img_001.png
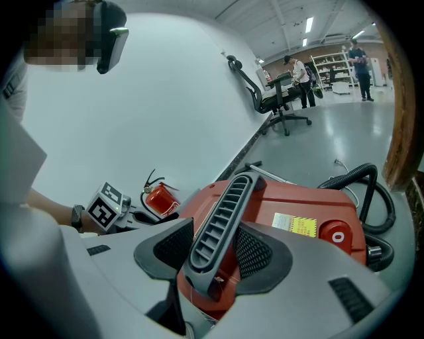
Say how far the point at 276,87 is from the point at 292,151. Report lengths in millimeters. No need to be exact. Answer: approx 681 mm
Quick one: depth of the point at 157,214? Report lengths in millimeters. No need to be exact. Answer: Somewhere near 489 mm.
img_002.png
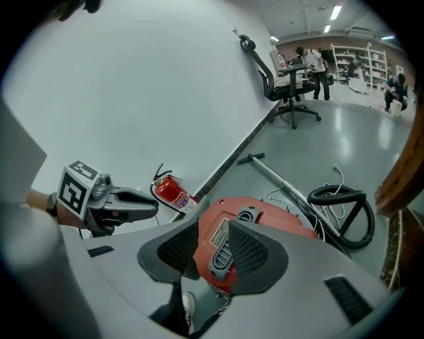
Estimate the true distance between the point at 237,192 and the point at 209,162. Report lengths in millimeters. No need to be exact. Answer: I get 327 mm.
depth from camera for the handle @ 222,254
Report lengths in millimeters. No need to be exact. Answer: I'd estimate 127 mm.
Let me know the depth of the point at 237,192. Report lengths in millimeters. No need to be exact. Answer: Approximately 736 mm.
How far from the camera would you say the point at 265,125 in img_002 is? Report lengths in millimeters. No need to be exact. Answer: Approximately 1220 mm.
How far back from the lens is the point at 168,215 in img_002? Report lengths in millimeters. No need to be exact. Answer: I'd say 691 mm.
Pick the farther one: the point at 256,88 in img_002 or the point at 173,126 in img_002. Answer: I think the point at 256,88 in img_002.
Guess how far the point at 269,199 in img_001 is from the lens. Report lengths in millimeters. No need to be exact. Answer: Somewhere near 119 mm.
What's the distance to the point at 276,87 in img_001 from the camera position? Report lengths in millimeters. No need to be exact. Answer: The depth is 738 mm.
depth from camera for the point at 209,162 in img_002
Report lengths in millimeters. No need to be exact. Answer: Depth: 812 mm.
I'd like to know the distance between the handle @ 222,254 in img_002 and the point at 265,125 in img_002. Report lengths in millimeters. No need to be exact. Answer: Straight line: 1501 mm.
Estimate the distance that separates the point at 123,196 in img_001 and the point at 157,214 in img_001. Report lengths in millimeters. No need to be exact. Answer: 346 mm
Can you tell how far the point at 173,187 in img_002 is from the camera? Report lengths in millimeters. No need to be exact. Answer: Around 537 mm.
